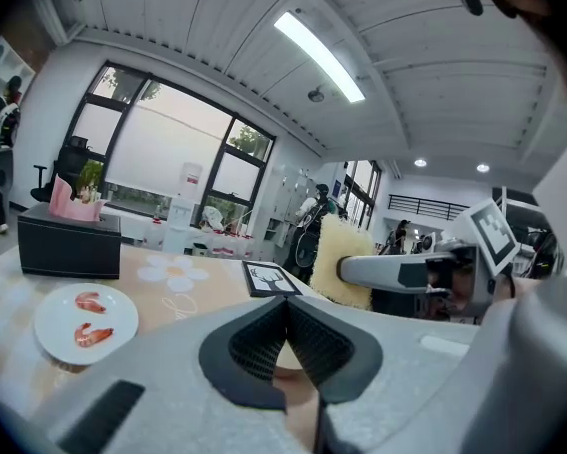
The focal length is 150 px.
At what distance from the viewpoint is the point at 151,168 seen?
184.6 centimetres

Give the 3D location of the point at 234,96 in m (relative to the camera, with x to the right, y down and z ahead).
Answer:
(-0.864, -2.271, 2.056)

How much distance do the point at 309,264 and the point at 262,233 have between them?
0.938 metres

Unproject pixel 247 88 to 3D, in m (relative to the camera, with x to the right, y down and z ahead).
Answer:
(-0.633, -2.397, 2.008)

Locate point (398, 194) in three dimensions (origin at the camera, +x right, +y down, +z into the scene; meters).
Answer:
(4.147, -1.147, 4.597)

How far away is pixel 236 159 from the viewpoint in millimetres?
2641

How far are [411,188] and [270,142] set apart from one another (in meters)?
4.972

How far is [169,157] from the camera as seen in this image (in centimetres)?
197.8

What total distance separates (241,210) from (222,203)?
0.409m

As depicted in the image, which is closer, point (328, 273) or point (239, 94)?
point (328, 273)

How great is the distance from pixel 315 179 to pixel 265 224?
187.9 cm

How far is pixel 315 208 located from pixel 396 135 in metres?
2.113

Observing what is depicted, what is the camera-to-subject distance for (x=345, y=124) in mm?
2340

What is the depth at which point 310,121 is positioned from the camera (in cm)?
258.6

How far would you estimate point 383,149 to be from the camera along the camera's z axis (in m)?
2.371

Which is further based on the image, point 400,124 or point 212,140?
point 212,140

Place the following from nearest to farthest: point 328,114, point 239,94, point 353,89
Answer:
1. point 353,89
2. point 239,94
3. point 328,114

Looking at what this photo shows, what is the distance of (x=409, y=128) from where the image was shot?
1.723 m

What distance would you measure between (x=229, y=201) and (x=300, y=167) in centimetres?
171.1

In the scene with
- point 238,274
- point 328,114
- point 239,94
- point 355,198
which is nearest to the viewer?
point 238,274

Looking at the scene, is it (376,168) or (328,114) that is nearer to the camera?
(328,114)

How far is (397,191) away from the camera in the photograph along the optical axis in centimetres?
462.4

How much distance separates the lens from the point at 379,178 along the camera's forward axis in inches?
189.12
